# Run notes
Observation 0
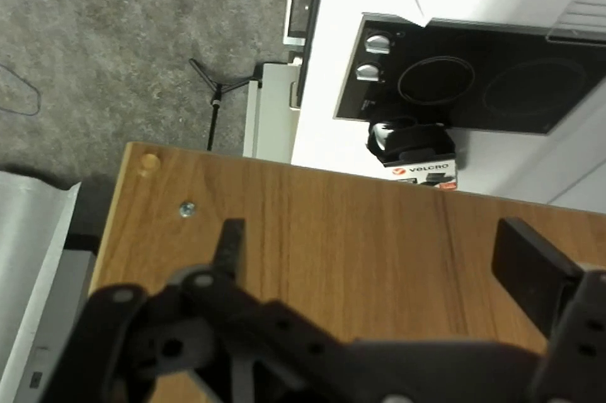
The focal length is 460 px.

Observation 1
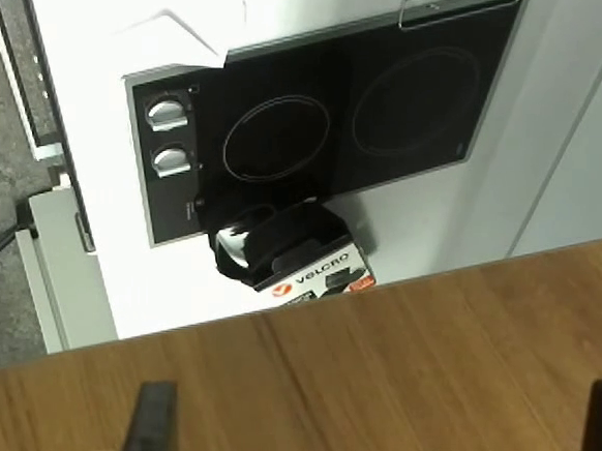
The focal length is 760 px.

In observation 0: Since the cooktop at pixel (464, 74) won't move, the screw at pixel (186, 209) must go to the right in the image to meet it.
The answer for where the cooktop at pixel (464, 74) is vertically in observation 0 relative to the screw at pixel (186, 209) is up.
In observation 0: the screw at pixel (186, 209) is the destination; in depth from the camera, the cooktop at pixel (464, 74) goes closer
